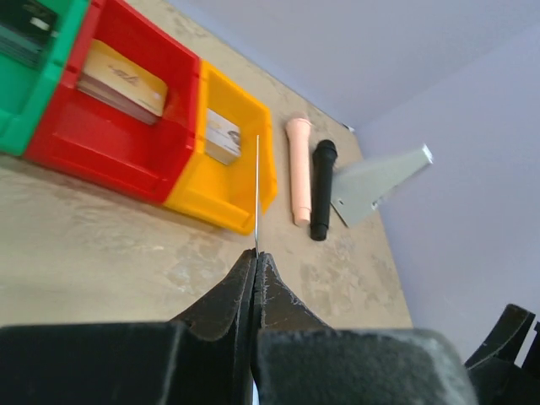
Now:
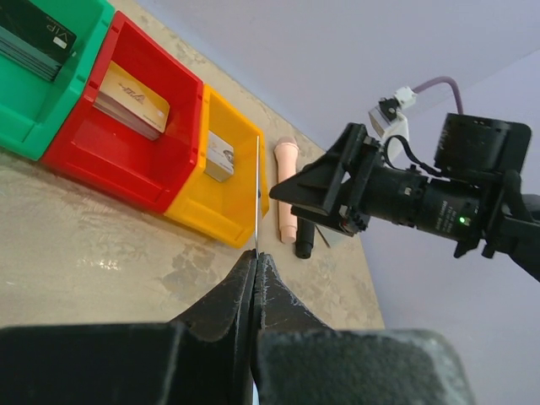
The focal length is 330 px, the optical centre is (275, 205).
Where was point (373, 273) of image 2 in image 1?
[394, 251]
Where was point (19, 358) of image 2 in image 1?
on the gripper
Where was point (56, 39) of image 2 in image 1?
[34, 20]
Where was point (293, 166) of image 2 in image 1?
[305, 143]
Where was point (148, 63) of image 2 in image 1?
[138, 41]
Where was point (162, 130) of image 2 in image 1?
[159, 113]
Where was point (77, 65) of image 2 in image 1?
[53, 48]
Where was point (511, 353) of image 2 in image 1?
out of view
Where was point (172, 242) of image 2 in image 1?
[176, 232]
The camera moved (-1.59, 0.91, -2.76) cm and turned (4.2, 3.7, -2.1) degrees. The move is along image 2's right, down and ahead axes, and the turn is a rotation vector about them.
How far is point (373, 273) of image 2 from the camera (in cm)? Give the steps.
In image 1: (394, 251)
Lens distortion: small
Without the rotation = (394, 251) rotated by (-4.2, -3.7, 2.1) degrees = (370, 279)
Parallax in y = 279 - 273 = 6 px, too small to triangulate
Estimated depth ≈ 85.9 cm
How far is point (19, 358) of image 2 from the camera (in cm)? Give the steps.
In image 1: it moves with the camera, so can't triangulate
Estimated depth ≈ 3.1 cm
